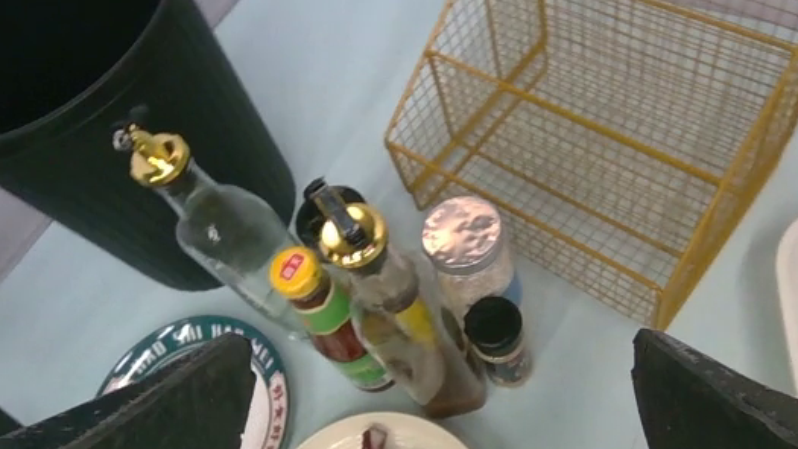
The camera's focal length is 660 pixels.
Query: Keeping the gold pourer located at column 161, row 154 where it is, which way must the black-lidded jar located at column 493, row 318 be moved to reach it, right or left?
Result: left
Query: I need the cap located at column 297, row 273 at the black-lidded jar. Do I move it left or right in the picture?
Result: right
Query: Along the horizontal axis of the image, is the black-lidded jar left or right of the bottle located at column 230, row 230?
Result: right
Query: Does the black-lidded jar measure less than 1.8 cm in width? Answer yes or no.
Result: no
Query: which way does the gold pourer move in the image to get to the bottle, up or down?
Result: down
